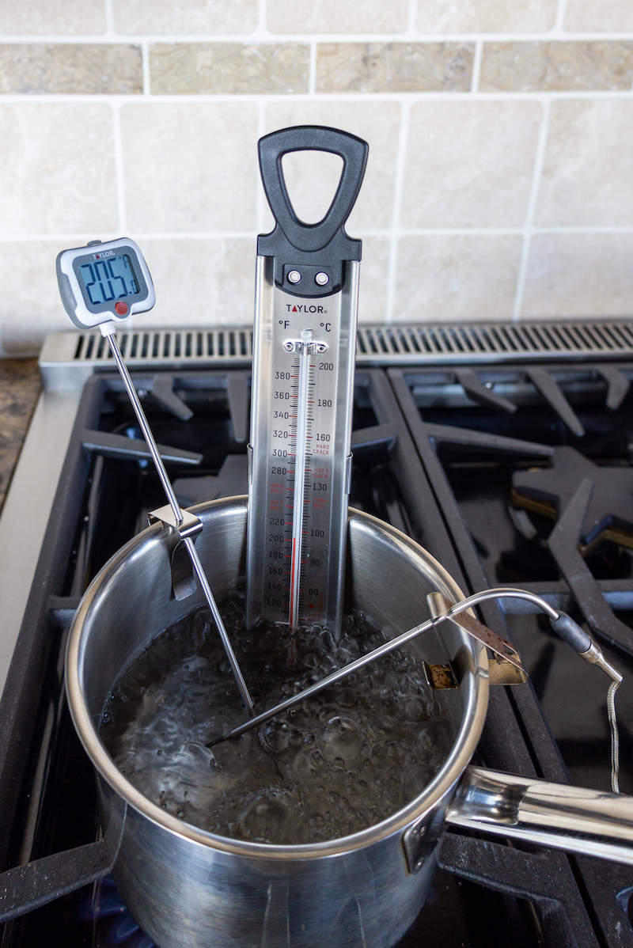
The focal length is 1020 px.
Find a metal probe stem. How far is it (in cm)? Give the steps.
Pixel: (176, 513)
Edges: (105, 325), (250, 712)
Apparent span = sqrt((250 - 105)^2 + (712 - 325)^2) = 413 px
True span ≈ 19.4 cm
Distance = focal length * true span / apparent span = 1020 * 19.4 / 413 = 47.9 cm
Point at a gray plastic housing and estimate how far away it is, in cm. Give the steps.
Pixel: (105, 308)
Edges: (60, 289), (151, 278)
Apparent span = sqrt((151 - 60)^2 + (289 - 278)^2) = 92 px
True span ≈ 4.2 cm
Distance = focal length * true span / apparent span = 1020 * 4.2 / 92 = 46.6 cm
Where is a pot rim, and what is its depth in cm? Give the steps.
Pixel: (267, 848)
Edges: (66, 678), (469, 757)
Apparent span = sqrt((469 - 66)^2 + (757 - 678)^2) = 411 px
True span ≈ 16.1 cm
Distance = focal length * true span / apparent span = 1020 * 16.1 / 411 = 40.0 cm
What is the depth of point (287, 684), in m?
0.516
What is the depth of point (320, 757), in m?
0.467
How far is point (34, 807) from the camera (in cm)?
47.3
